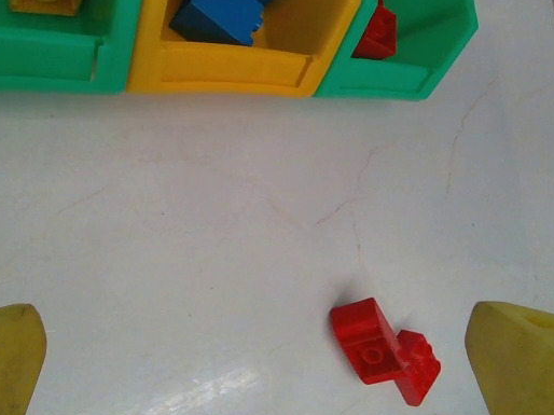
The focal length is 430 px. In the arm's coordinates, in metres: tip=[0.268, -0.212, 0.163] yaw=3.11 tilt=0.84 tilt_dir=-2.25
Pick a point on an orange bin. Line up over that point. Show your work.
Orange bin: pixel (298, 39)
Spot straight below the gripper: (91, 283)
Offset right in the picture ~ 0.105 m
Offset up in the picture ~ 0.144 m
Picture right, in the arm's axes = (cos(yaw), sin(yaw)) = (cos(3.11), sin(3.11)) = (-1.000, 0.032)
Picture up, in the arm's axes = (-sin(yaw), cos(yaw)) = (-0.032, -1.000)
Move = offset right * picture right + offset up * picture up = 0.105 * (-1.000, 0.032) + 0.144 * (-0.032, -1.000) = (-0.110, -0.141) m
Target = tip + move = (0.268, -0.212) + (-0.110, -0.141) = (0.158, -0.353) m
Length of the move = sqrt((-0.110)**2 + (-0.141)**2) = 0.179 m
Lined up already (within 0.02 m)? 0.179 >= 0.02, so no
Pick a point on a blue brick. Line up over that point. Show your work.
Blue brick: pixel (217, 16)
Spot straight below the gripper: (91, 283)
Offset right in the picture ~ 0.049 m
Offset up in the picture ~ 0.143 m
Picture right, in the arm's axes = (cos(yaw), sin(yaw)) = (cos(3.11), sin(3.11)) = (-1.000, 0.032)
Picture up, in the arm's axes = (-sin(yaw), cos(yaw)) = (-0.032, -1.000)
Move = offset right * picture right + offset up * picture up = 0.049 * (-1.000, 0.032) + 0.143 * (-0.032, -1.000) = (-0.054, -0.141) m
Target = tip + move = (0.268, -0.212) + (-0.054, -0.141) = (0.214, -0.353) m
Length of the move = sqrt((-0.054)**2 + (-0.141)**2) = 0.151 m
Lined up already (within 0.02 m)? 0.151 >= 0.02, so no
